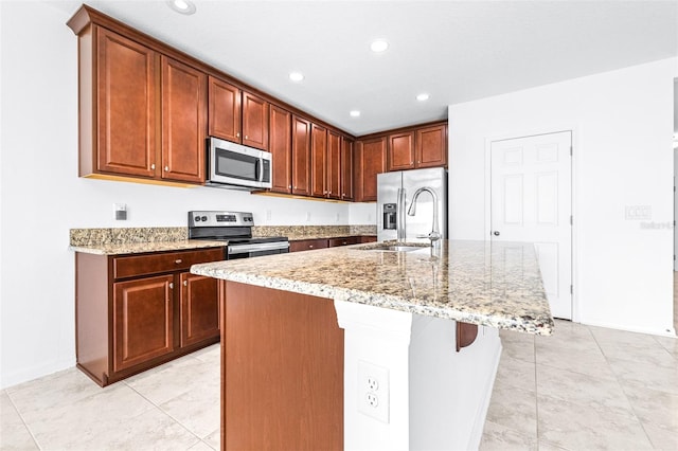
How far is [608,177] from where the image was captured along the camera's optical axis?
2.94m

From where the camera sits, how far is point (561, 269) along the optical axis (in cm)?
316

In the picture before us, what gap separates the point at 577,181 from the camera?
10.1 ft

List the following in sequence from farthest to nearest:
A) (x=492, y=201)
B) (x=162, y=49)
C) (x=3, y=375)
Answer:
1. (x=492, y=201)
2. (x=162, y=49)
3. (x=3, y=375)

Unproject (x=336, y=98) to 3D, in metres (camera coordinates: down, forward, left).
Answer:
(-1.40, 3.51, 0.03)

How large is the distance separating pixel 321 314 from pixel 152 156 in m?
2.15

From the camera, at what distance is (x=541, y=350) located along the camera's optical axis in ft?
7.86

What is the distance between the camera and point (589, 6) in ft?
6.68

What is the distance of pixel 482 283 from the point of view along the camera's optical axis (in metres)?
0.70

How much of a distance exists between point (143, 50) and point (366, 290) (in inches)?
103

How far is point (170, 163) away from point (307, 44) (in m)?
1.41

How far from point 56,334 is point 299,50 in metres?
2.68

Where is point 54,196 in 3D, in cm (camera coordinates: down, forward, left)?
(-19, 211, 189)

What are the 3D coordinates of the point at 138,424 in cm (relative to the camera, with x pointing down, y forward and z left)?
(97, 154, 98)

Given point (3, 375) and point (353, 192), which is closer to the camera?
point (3, 375)

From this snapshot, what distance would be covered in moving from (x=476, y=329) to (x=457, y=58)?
7.71 ft

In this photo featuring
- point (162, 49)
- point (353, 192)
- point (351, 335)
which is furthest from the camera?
point (353, 192)

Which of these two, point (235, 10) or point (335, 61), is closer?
point (235, 10)

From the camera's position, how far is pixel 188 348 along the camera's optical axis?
2312 millimetres

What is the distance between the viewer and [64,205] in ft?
7.06

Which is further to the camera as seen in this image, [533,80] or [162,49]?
[533,80]

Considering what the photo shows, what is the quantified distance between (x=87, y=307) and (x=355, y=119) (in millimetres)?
3401

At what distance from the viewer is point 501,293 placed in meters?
0.60
